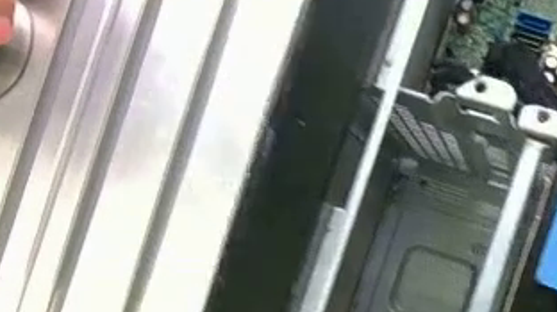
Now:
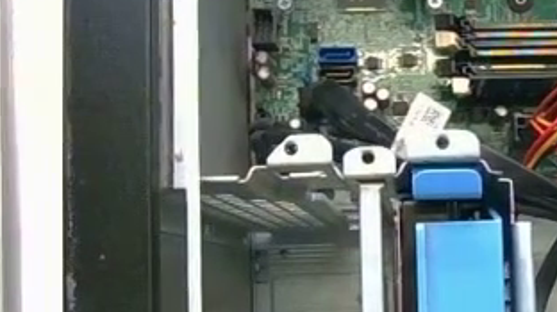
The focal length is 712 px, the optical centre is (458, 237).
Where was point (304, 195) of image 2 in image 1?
[469, 134]
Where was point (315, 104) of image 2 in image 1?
[502, 61]
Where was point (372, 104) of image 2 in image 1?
[550, 77]
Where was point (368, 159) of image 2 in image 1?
[542, 119]
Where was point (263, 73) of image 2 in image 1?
[462, 19]
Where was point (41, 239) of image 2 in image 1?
[226, 100]
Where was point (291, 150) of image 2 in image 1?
[480, 89]
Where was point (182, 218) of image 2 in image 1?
[370, 115]
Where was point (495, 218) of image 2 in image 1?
out of view
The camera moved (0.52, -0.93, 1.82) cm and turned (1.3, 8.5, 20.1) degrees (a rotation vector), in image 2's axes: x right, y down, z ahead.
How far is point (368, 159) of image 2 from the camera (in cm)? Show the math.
Match in image 1: (542, 119)
Lens distortion: small
Without the rotation = (542, 119) rotated by (-1.3, -8.5, -20.1) degrees = (395, 132)
Parallax in x = 395 − 368 = 27 px
Pixels from centre = 395 − 458 = -63 px
Depth = (focal length × move right − pixels from centre × move ahead) / parallax = (712 × 0.52 − (-63) × 1.82) / 27 = (370.24 − (-114.66)) / 27 = 484.9 / 27 = 18.0 cm
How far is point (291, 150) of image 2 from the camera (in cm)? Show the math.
Match in image 1: (480, 89)
Lens distortion: small
Without the rotation = (480, 89) rotated by (-1.3, -8.5, -20.1) degrees = (326, 124)
Parallax in x = 326 − 291 = 35 px
Pixels from centre = 326 − 458 = -132 px
Depth = (focal length × move right − pixels from centre × move ahead) / parallax = (712 × 0.52 − (-132) × 1.82) / 35 = (370.24 − (-240.24)) / 35 = 610.48 / 35 = 17.4 cm
